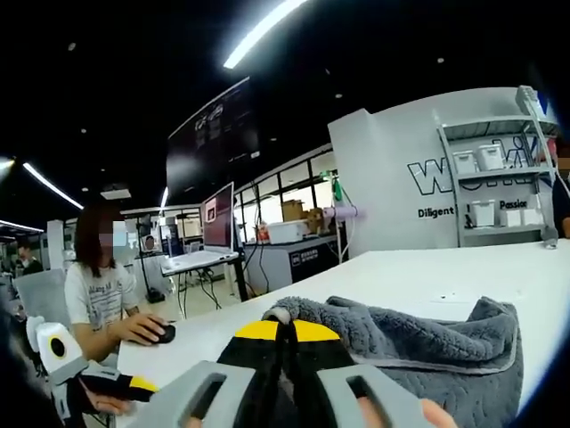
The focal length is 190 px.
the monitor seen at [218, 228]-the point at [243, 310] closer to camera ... point at [243, 310]
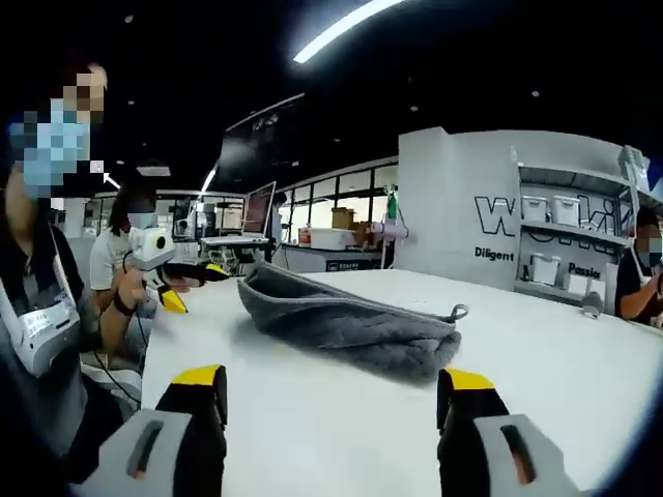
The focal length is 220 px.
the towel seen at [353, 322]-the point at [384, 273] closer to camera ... towel seen at [353, 322]
